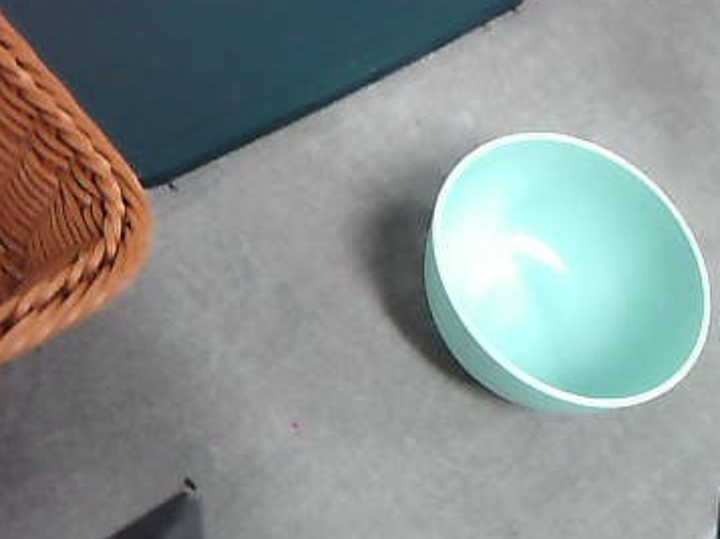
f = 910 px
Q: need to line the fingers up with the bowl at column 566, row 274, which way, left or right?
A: Pretty sure it's right.
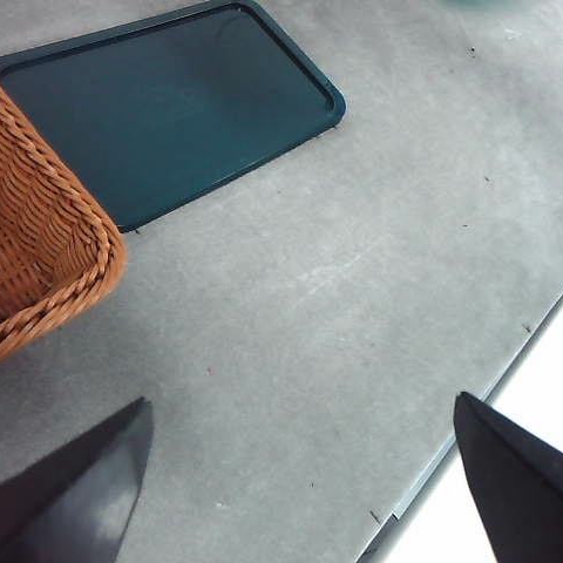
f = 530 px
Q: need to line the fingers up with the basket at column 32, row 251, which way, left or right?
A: Pretty sure it's left.
